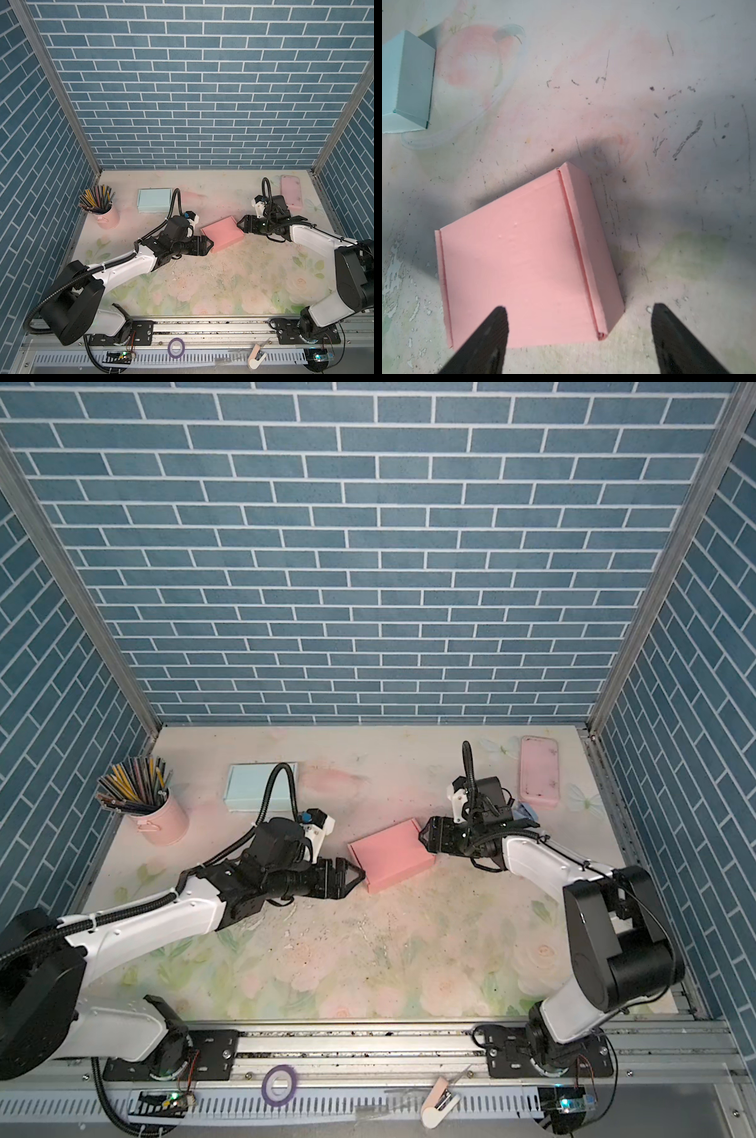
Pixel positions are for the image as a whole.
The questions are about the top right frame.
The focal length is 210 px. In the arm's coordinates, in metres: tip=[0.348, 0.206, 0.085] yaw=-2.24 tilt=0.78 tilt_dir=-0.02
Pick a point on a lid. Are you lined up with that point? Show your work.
Lid: at (528, 259)
Going straight down, the gripper lands at: (608, 291)
Error right in the picture ≈ -0.058 m
Error up in the picture ≈ 0.014 m
Picture right, in the arm's axes = (cos(yaw), sin(yaw)) = (cos(-2.24), sin(-2.24)) = (-0.620, -0.784)
Picture up, in the arm's axes = (-sin(yaw), cos(yaw)) = (0.784, -0.620)
Move = error right × picture right + error up × picture up = -0.058 × (-0.620, -0.784) + 0.014 × (0.784, -0.620) = (0.047, 0.037) m
New position = tip + move = (0.348, 0.206) + (0.047, 0.037) = (0.395, 0.243) m
Length of the move = √(0.047² + 0.037²) = 0.060 m
Lined up (within 0.02 m)? 0.060 ≥ 0.02, so no
